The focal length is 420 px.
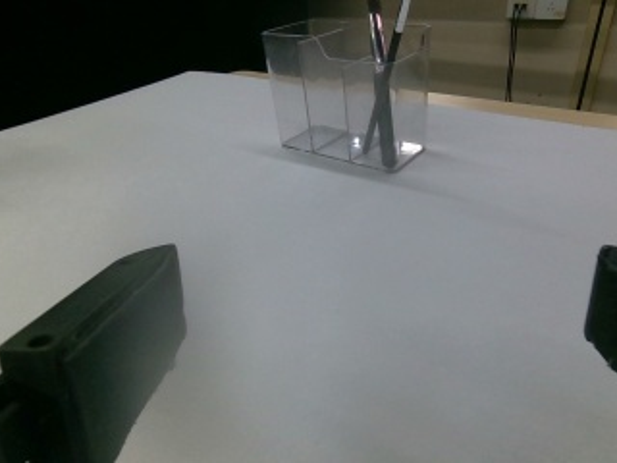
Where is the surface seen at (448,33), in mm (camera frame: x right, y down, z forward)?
(481, -678, 1390)

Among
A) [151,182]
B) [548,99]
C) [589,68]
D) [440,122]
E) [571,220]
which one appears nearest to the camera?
[571,220]

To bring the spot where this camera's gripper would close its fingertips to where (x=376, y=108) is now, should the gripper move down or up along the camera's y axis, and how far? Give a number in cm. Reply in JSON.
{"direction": "up", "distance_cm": 9.8}

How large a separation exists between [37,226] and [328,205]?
0.217 m

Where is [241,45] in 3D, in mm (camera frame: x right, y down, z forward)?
(-188, -536, 1221)

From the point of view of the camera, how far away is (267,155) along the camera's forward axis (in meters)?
0.385

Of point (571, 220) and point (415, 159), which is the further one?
point (415, 159)

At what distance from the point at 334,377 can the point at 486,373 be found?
6.5 centimetres

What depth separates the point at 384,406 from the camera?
166mm

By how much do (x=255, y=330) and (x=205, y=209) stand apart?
13.4cm

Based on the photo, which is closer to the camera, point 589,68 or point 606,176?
point 606,176

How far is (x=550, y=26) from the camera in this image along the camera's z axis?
1203mm

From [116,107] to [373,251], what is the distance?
469mm

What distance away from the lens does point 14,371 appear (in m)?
0.059

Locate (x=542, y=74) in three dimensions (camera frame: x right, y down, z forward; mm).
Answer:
(757, -508, 1280)

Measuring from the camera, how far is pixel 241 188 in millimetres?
338

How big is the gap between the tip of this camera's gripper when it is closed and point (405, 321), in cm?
10.0

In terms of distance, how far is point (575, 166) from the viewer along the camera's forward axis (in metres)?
0.300

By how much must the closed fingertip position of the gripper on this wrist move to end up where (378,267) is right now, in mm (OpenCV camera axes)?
(22, 12, 125)

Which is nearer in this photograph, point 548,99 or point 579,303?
point 579,303

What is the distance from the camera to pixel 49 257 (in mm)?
289

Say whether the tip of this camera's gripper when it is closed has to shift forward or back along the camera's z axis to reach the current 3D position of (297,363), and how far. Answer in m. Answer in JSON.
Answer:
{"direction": "forward", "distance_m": 0.079}

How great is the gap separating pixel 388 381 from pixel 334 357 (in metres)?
0.027

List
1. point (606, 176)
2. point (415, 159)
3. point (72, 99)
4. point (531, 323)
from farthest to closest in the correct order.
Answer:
point (72, 99) > point (415, 159) > point (606, 176) > point (531, 323)

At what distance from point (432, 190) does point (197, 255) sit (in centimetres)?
16.9

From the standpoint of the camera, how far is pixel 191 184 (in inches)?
14.00

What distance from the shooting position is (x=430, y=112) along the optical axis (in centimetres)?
42.5
